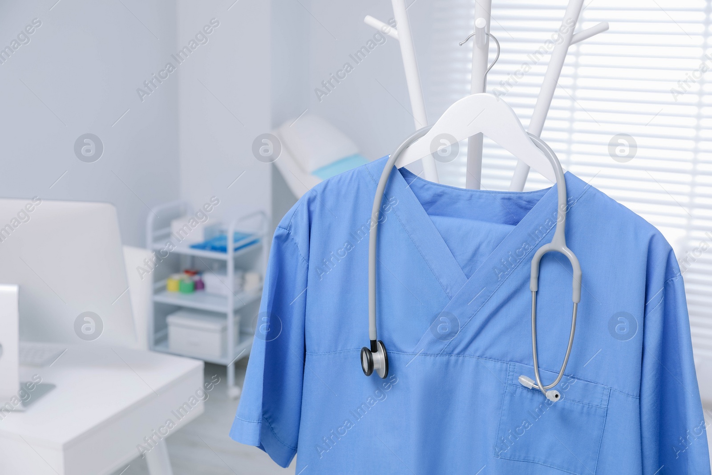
[INFO] the stethoscope at (x=557, y=244) distance from lens (cm): 96.5
[INFO] camera depth of the white wooden hanger at (x=480, y=122) (cm): 100.1
[INFO] depth to point (x=400, y=213) (cm): 105.0
